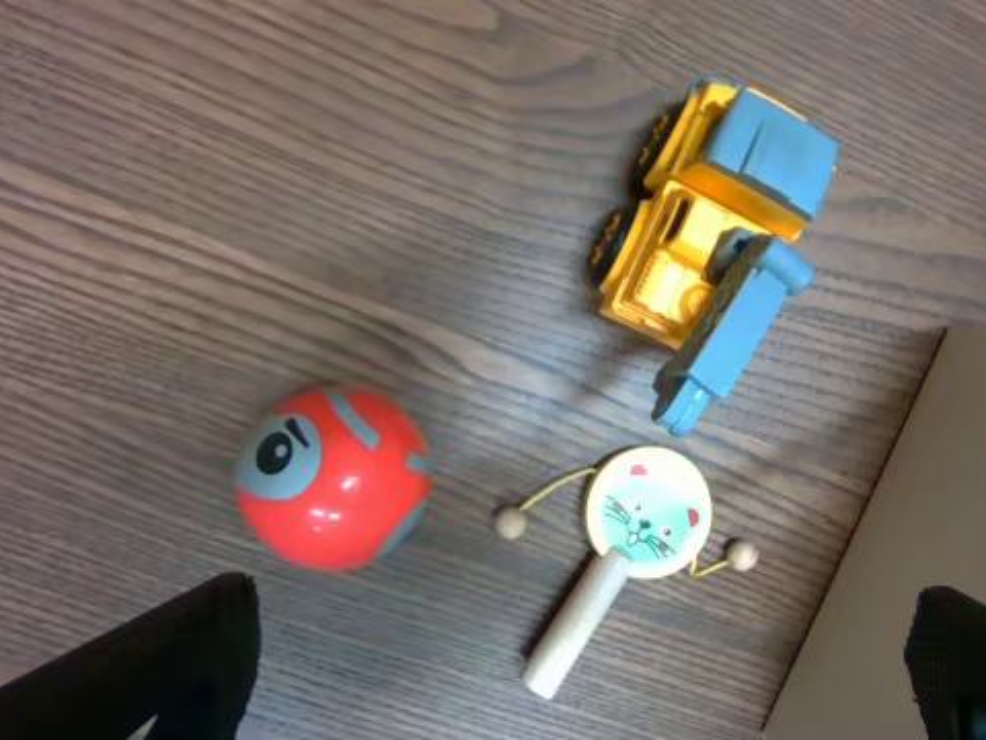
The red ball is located 5 inches from the end effector's fingertips.
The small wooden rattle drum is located 7 inches from the end effector's fingertips.
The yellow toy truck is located 6 inches from the end effector's fingertips.
